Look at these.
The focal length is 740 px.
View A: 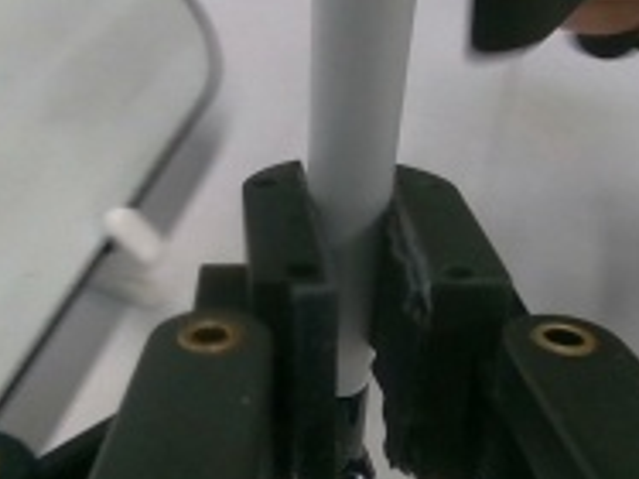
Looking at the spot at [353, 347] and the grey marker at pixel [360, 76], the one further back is the spot at [353, 347].
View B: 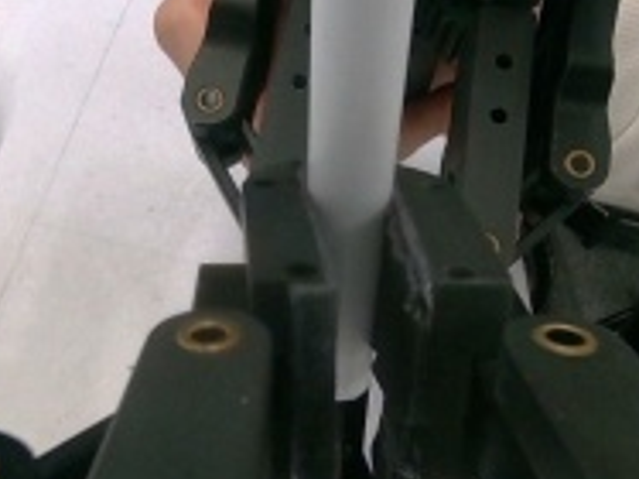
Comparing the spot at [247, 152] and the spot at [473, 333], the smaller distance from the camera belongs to the spot at [473, 333].
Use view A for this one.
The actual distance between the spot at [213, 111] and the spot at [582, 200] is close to 0.18 metres.
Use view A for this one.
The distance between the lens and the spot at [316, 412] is 0.09 metres.
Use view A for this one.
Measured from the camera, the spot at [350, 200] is 0.10 metres away.
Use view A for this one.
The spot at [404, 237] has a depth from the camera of 0.10 metres.
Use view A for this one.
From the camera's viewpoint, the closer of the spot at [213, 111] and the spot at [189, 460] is the spot at [189, 460].
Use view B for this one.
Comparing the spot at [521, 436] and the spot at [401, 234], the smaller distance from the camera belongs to the spot at [521, 436].
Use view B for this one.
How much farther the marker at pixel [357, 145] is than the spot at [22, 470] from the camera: 0.04 metres.
